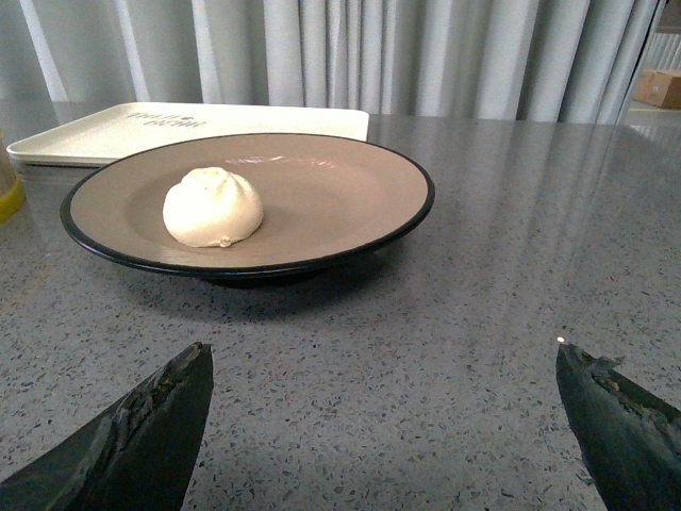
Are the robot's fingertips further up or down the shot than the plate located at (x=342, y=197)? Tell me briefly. The robot's fingertips are further down in the shot.
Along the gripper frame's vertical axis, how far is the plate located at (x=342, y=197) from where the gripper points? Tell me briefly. It's 0.044 metres down.
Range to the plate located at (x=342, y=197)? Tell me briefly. Approximately 0.306 metres.
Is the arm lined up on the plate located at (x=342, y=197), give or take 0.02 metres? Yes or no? no
